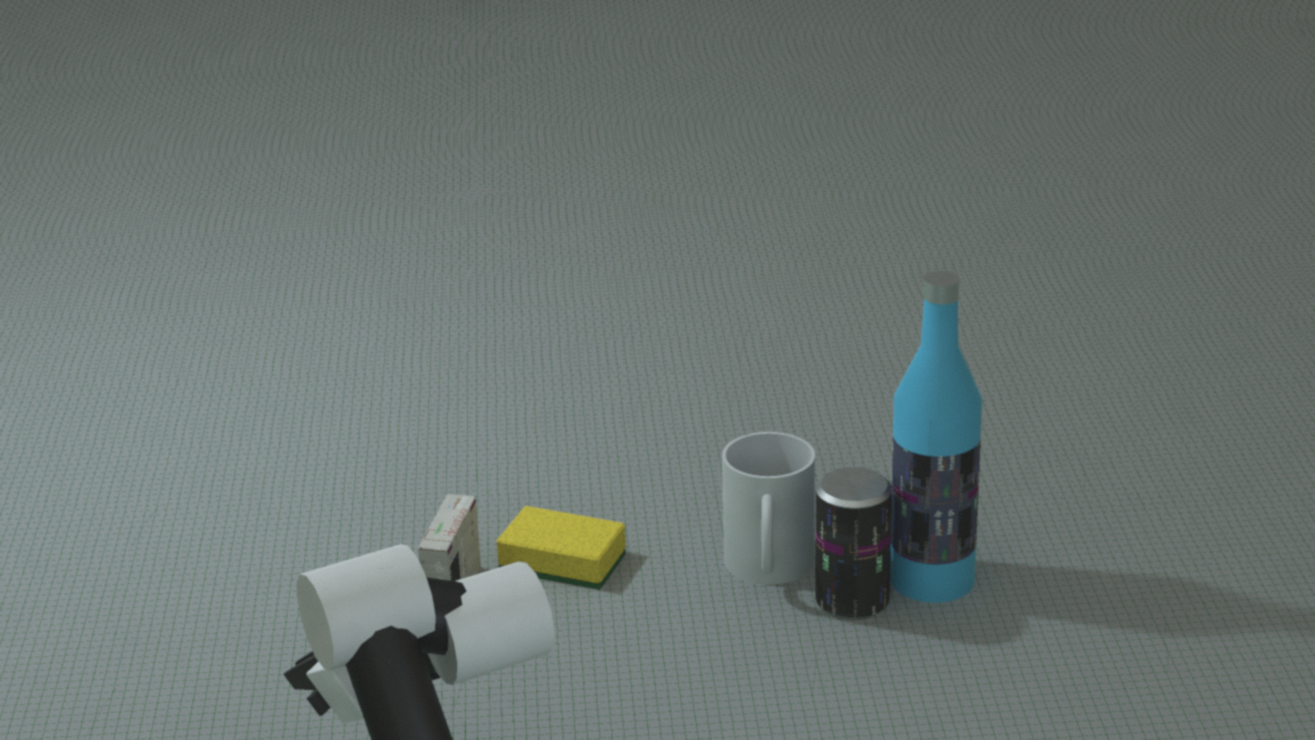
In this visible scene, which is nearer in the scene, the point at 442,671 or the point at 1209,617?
the point at 442,671

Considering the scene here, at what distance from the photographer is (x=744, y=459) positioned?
2.11 m

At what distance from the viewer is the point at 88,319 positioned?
8.570 feet

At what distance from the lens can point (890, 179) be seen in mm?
2900

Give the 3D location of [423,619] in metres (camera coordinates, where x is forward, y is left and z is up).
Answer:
(1.580, 0.160, -0.170)

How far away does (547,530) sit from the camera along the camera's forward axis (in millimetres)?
2118

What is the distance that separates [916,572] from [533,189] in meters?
1.03

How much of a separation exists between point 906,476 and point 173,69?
1.69 meters

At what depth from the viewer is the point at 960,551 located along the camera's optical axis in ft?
6.68

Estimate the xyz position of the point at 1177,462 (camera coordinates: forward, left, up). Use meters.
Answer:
(2.260, -0.508, -0.090)

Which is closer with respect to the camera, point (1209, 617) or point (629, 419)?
point (1209, 617)

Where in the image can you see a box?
(452, 541)

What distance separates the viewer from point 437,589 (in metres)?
1.60

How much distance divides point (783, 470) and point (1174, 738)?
0.44 m

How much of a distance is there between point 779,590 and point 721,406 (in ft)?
1.15

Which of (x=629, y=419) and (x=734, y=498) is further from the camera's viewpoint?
(x=629, y=419)

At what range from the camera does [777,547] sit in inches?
81.53

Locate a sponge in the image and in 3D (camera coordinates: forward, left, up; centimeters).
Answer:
[564,546], at (209.3, 8.5, -15.9)

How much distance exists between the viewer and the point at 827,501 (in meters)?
1.99
